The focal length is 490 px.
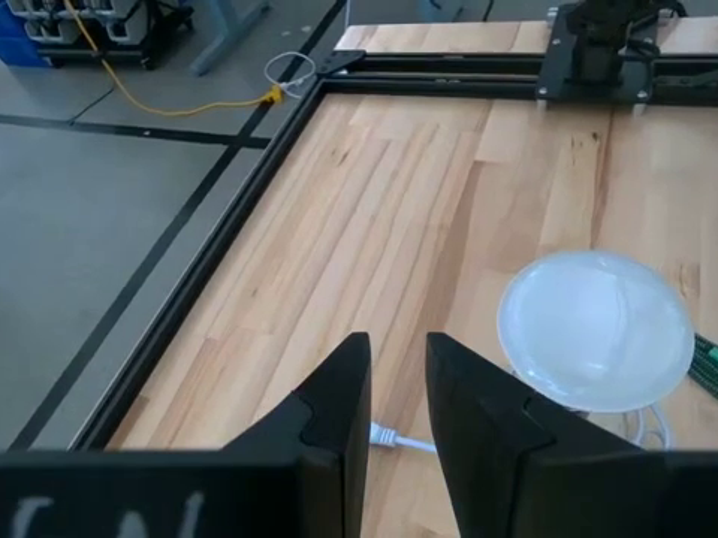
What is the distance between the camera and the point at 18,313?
1834 millimetres

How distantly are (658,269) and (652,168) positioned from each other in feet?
0.44

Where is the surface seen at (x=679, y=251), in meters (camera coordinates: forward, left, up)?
(0.448, -0.298, 0.016)

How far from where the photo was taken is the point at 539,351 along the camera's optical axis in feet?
0.81

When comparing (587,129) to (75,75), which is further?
(75,75)

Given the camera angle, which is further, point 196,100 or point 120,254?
point 196,100

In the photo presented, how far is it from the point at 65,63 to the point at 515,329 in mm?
3749

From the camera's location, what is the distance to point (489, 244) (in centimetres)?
50.1

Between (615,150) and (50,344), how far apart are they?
6.092ft

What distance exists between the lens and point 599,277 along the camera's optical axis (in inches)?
10.16

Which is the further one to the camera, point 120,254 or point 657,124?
point 120,254

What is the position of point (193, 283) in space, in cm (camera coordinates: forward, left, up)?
(54.1, 18.5, -1.6)

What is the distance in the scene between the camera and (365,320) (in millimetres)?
479

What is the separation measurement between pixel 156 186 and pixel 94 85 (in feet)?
4.00

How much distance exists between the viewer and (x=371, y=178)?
1.963 ft

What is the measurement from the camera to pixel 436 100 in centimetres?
66.1

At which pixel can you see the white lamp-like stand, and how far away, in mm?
[594,325], 247 mm

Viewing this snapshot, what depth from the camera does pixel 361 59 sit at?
2.393 ft
